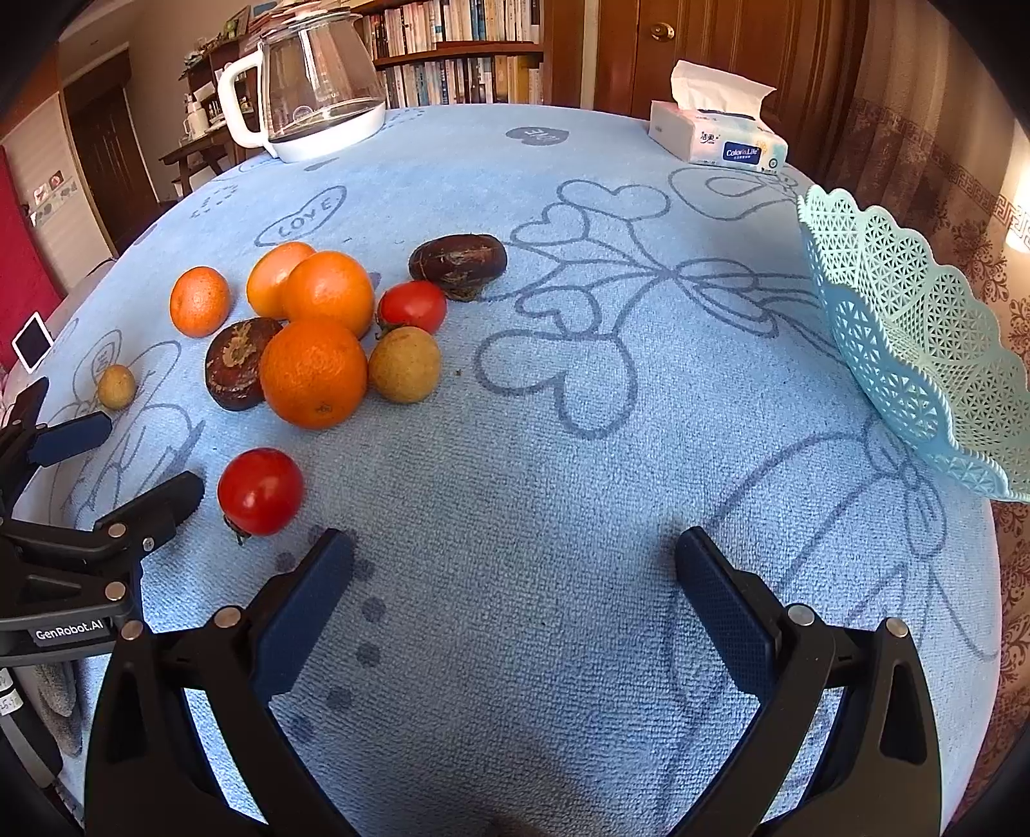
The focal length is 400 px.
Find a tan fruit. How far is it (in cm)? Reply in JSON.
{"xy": [405, 358], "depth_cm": 12.4}
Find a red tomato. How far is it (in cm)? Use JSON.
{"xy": [416, 303], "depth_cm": 14.2}
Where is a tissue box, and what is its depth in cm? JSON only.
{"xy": [731, 140], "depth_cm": 26.2}
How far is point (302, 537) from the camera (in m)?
0.11
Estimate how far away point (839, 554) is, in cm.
9.8
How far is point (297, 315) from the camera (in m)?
0.13
